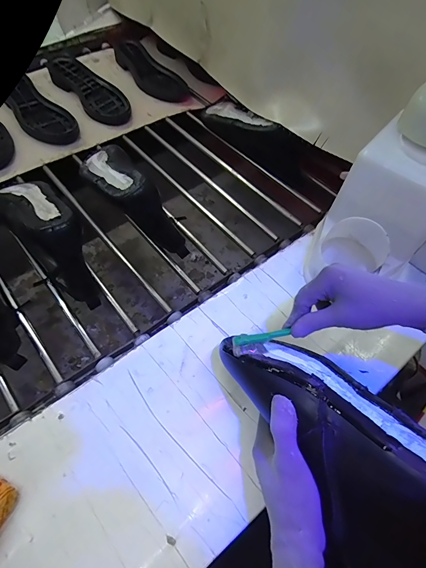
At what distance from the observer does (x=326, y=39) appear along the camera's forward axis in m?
0.518

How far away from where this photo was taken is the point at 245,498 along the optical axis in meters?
0.338

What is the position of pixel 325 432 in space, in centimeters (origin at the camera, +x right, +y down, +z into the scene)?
(9.6, 12.7, 27.3)

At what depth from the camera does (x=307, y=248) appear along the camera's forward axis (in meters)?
0.511

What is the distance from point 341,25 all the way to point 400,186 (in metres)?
0.295

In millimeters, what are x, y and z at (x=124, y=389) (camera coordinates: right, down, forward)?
(-109, 130, 392)

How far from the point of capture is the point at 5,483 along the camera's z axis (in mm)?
330

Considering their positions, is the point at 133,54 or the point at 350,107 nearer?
the point at 350,107

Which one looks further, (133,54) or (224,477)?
(133,54)

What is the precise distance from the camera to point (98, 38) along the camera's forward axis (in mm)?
891

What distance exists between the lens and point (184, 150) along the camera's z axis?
0.703 metres

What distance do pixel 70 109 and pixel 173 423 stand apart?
72.2 cm

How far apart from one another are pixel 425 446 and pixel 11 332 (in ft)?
1.617

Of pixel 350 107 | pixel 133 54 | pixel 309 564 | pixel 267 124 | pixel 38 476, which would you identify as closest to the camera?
pixel 309 564

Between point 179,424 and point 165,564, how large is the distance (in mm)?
126

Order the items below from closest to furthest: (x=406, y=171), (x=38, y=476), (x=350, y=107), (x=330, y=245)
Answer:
(x=38, y=476), (x=406, y=171), (x=330, y=245), (x=350, y=107)

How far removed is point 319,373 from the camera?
318 mm

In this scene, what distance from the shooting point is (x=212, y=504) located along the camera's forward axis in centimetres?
33.5

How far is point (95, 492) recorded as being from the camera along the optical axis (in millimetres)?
338

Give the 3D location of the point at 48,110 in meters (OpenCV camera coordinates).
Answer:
(-0.358, -0.378, 0.695)

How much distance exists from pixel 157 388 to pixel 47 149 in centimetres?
55.6

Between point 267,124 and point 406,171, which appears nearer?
point 406,171

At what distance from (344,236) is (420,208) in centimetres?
9.6
